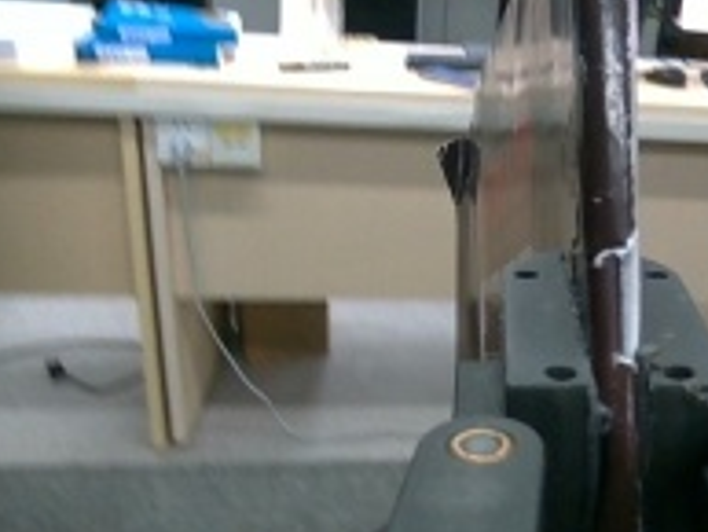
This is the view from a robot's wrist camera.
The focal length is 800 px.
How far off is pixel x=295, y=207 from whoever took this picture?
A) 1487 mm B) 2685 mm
A
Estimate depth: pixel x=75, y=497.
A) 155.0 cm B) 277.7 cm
A
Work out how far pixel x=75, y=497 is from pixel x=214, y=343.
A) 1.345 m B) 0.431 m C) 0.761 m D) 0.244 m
B
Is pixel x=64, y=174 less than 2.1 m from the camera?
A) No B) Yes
B
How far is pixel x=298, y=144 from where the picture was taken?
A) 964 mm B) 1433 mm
B
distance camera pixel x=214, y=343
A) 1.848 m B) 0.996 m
A
